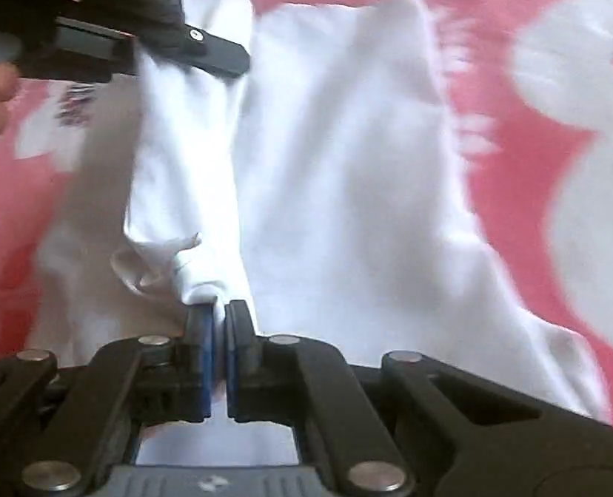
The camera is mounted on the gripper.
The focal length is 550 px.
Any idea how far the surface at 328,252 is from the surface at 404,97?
0.093 m
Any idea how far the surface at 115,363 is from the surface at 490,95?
0.214 m
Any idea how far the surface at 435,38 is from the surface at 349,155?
0.103 m
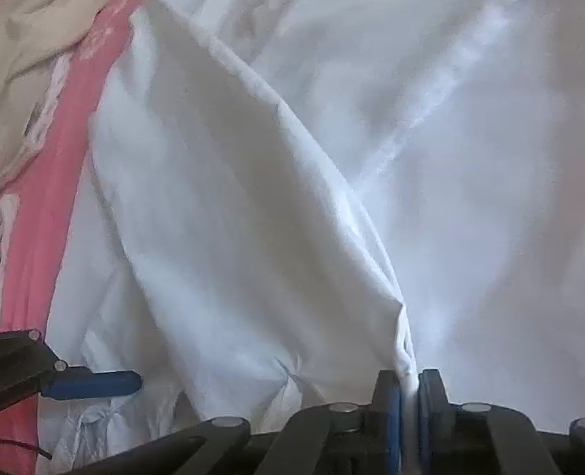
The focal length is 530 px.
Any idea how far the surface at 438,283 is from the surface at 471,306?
0.015 m
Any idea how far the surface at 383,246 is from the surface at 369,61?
0.107 m
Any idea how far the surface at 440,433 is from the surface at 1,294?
0.550 m
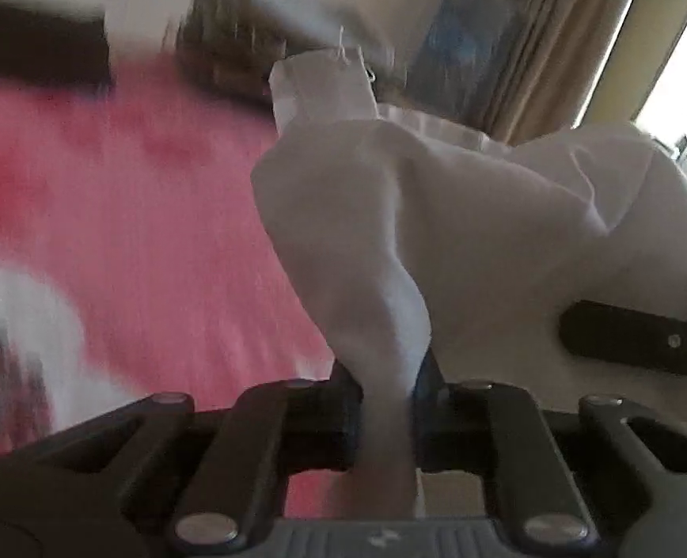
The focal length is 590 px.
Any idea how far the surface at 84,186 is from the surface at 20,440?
0.265 m
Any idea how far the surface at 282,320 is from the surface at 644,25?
1.783 m
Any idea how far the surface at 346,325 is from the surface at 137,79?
0.684 m
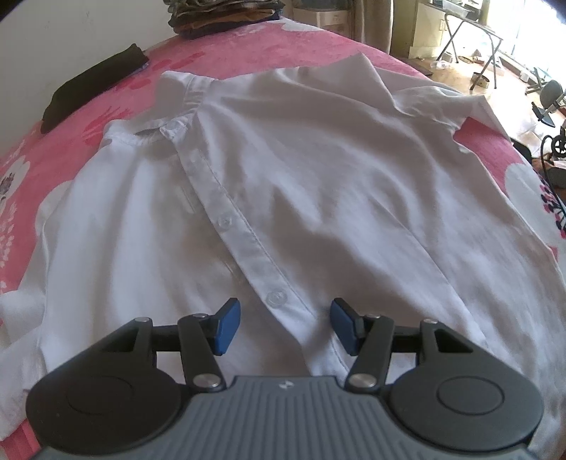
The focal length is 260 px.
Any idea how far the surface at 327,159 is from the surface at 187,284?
0.153 m
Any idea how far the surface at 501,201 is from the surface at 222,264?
0.242 m
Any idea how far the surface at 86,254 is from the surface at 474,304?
0.322 m
